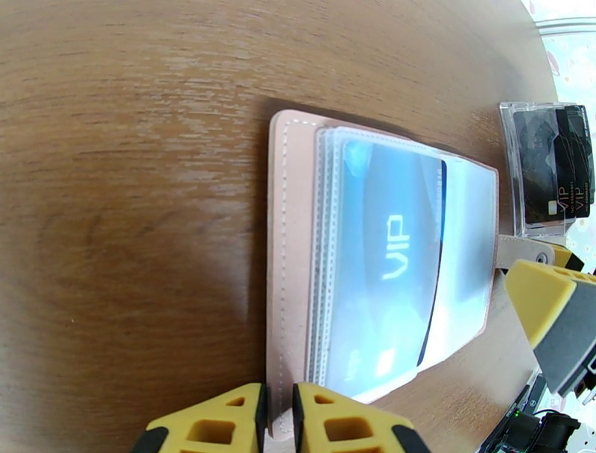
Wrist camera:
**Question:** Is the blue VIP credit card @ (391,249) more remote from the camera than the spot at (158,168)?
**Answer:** yep

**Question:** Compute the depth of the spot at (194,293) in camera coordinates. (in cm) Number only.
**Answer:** 7.6

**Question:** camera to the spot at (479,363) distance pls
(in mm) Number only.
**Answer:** 178

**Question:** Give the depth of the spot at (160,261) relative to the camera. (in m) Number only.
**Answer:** 0.071

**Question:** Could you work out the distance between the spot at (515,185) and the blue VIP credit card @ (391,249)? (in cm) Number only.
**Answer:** 16.0

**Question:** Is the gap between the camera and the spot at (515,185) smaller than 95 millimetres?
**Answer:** nope

